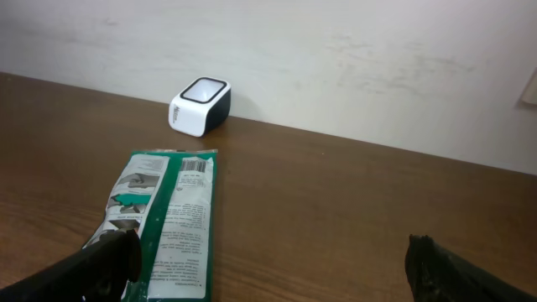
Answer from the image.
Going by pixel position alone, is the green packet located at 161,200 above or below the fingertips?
above
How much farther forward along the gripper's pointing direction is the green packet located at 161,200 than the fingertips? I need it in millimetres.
209 millimetres
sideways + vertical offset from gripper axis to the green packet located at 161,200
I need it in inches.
5.2 inches left, 5.0 inches down
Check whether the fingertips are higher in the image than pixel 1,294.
yes
